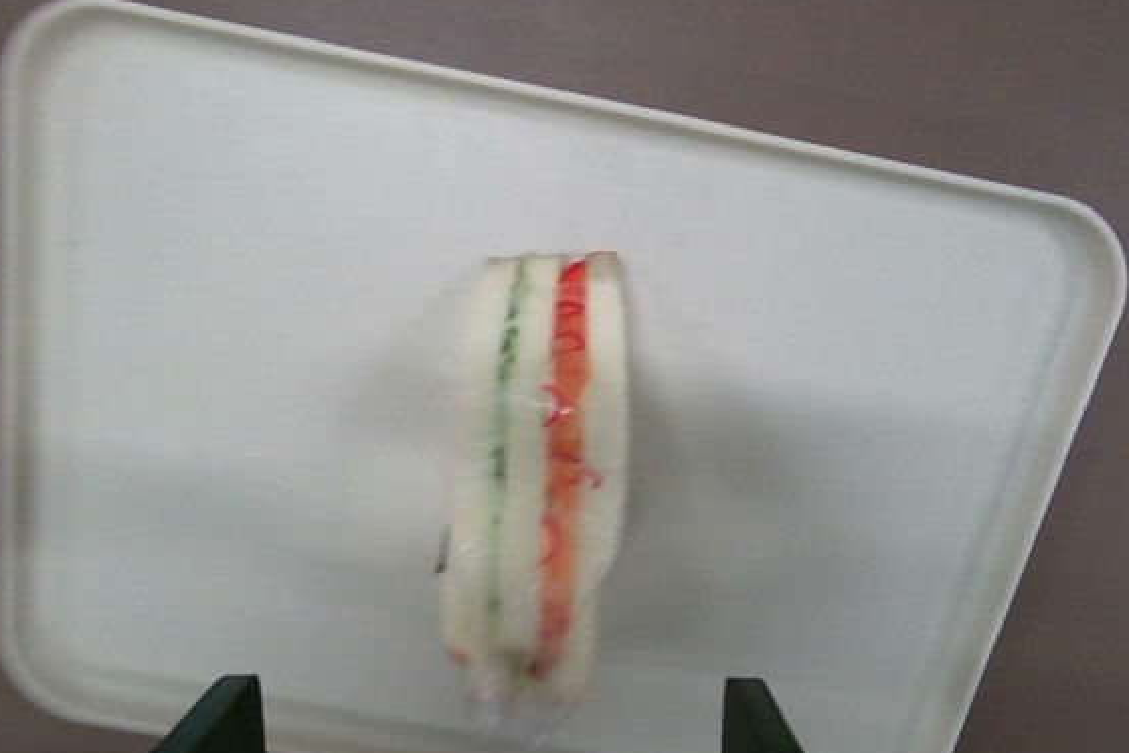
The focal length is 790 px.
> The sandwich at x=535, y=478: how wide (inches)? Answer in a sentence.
To grasp the sandwich at x=535, y=478, the gripper must open about 2.0 inches.
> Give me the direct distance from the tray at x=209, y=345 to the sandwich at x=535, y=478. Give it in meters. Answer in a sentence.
The vector from the tray at x=209, y=345 to the sandwich at x=535, y=478 has a length of 0.144 meters.
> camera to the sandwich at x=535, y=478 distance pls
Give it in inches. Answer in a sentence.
The sandwich at x=535, y=478 has a depth from the camera of 8.7 inches.
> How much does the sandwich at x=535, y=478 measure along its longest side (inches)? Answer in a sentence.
At full length, the sandwich at x=535, y=478 measures close to 5.8 inches.
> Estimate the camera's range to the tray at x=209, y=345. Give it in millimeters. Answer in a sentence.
Looking through the camera, the tray at x=209, y=345 is about 285 millimeters away.
